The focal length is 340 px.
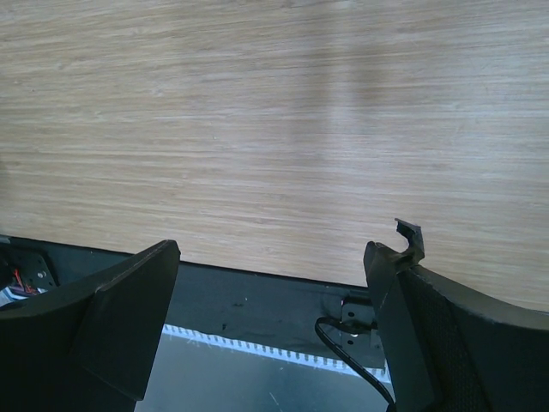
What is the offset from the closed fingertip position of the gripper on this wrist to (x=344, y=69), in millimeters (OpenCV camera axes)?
(53, -116, 94)

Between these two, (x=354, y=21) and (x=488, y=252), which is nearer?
(x=354, y=21)

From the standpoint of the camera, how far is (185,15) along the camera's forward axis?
0.852 feet

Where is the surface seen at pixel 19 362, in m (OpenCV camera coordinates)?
(-0.046, 0.028, 0.060)

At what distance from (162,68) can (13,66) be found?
17.5 centimetres

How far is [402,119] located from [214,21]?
6.35 inches

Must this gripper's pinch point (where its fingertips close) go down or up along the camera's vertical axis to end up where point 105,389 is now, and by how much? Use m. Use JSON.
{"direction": "down", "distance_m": 0.031}

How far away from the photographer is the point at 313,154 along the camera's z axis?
0.920 feet

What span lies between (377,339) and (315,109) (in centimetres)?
24.1

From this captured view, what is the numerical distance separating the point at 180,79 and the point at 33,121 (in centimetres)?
19.8

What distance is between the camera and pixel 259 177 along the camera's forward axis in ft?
1.006

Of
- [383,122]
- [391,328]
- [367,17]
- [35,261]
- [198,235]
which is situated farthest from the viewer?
[35,261]

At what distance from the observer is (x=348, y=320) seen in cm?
34.8

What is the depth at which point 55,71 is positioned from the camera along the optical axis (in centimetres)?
32.2

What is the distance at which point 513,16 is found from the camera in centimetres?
20.0

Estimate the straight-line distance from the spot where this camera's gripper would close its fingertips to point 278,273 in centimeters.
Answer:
21.1

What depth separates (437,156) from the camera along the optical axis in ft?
0.822

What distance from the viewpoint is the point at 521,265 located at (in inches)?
10.59

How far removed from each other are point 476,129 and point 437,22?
77mm

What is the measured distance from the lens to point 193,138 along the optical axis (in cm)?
30.9

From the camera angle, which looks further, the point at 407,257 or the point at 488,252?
the point at 488,252

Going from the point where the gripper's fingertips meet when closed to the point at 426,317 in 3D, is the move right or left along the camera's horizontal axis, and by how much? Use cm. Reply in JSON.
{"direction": "right", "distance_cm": 4.4}

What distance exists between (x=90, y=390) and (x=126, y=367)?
0.019 m

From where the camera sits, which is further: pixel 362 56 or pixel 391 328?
pixel 362 56

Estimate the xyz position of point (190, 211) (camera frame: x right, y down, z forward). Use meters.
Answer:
(-0.089, 0.006, 0.352)

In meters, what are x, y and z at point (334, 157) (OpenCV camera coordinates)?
(0.048, -0.039, 0.276)

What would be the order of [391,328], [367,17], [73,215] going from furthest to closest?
[73,215] > [367,17] > [391,328]
